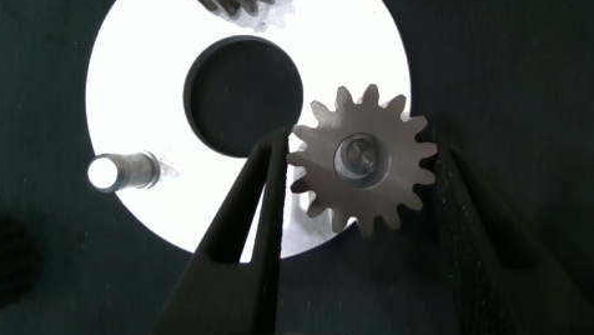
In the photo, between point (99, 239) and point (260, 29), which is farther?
point (99, 239)

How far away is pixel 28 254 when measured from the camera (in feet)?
0.62

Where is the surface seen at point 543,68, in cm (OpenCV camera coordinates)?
(10.2, -4.1, 16.0)

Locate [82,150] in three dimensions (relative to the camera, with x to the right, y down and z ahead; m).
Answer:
(-0.095, -0.008, 0.186)

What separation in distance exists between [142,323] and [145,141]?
8.1 centimetres

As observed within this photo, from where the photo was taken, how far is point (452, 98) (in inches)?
6.48

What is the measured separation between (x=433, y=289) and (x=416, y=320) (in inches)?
0.60

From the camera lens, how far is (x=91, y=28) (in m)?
0.18

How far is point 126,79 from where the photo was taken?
173 mm

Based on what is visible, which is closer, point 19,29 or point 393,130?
point 393,130

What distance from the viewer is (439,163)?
0.11 meters

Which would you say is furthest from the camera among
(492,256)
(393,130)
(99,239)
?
(99,239)

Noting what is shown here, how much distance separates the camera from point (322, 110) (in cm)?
11.7

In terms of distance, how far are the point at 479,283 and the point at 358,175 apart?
46 mm

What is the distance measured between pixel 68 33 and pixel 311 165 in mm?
140

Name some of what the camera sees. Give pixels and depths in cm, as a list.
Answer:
- white carrier disc [348,44]: 16.0 cm

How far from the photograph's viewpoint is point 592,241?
160 mm

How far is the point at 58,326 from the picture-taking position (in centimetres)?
19.1
